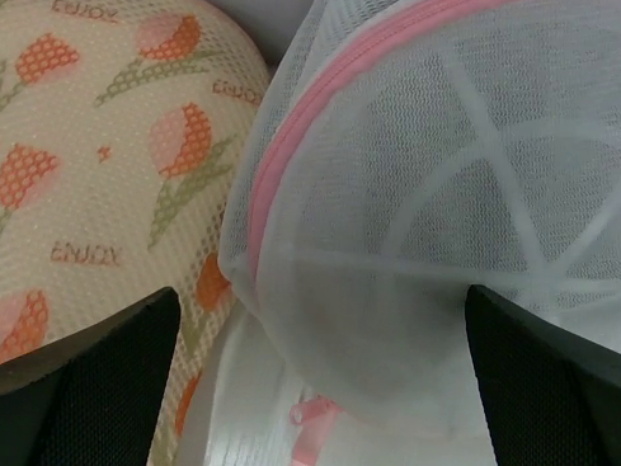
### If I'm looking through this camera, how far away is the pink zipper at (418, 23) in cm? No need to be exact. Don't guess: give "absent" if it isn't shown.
12 centimetres

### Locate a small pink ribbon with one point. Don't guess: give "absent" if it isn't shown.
(304, 436)

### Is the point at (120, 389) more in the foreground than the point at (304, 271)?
Yes

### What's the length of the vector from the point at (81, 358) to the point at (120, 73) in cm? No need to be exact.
13 centimetres

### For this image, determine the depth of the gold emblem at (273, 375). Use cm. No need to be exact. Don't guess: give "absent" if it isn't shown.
absent

